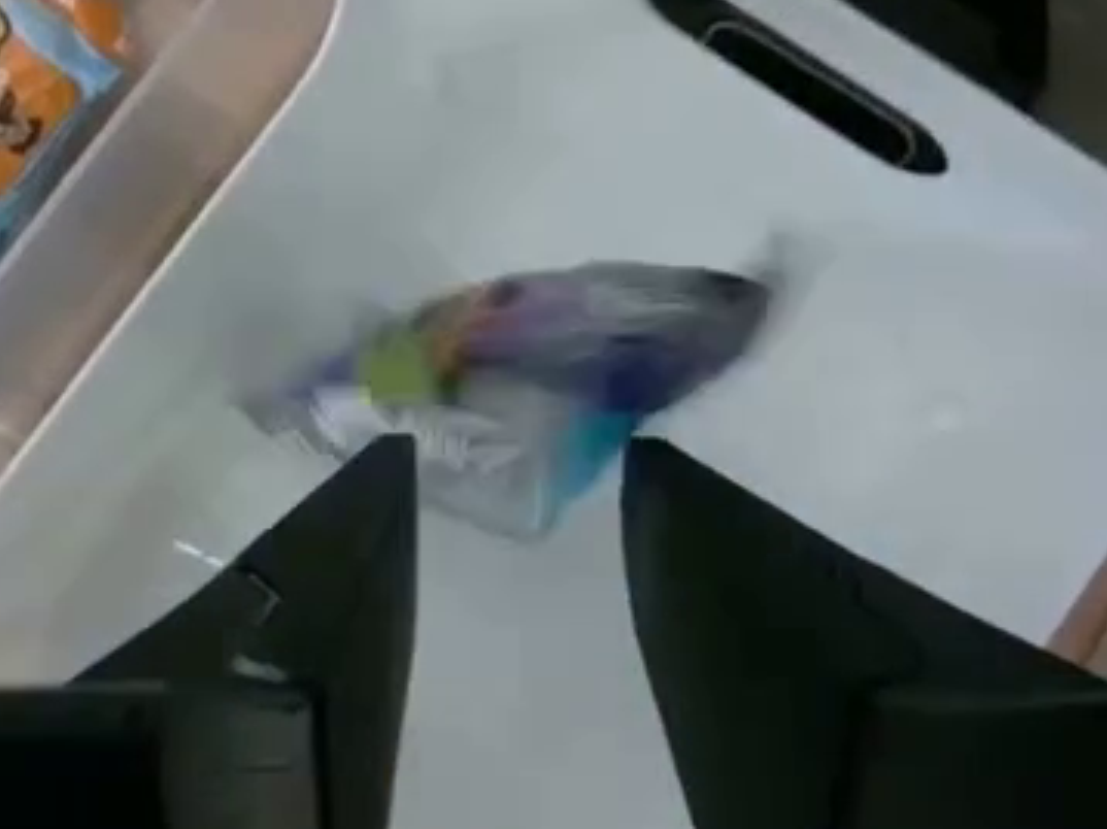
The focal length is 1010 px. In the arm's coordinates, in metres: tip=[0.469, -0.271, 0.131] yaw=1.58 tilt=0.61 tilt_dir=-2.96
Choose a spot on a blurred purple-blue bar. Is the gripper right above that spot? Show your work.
Blurred purple-blue bar: at (530, 369)
Where the gripper would land: (539, 516)
Gap right in the picture ≈ -0.001 m
Gap up in the picture ≈ 0.027 m
Picture right, in the arm's axes = (cos(yaw), sin(yaw)) = (cos(1.58), sin(1.58)) = (-0.009, 1.000)
Picture up, in the arm's axes = (-sin(yaw), cos(yaw)) = (-1.000, -0.009)
Move = gap right × picture right + gap up × picture up = -0.001 × (-0.009, 1.000) + 0.027 × (-1.000, -0.009) = (-0.027, -0.001) m
Target = tip + move = (0.469, -0.271) + (-0.027, -0.001) = (0.442, -0.272) m
Length of the move = √((-0.027)² + (-0.001)²) = 0.027 m
Lined up (within 0.02 m)? 0.027 ≥ 0.02, so no
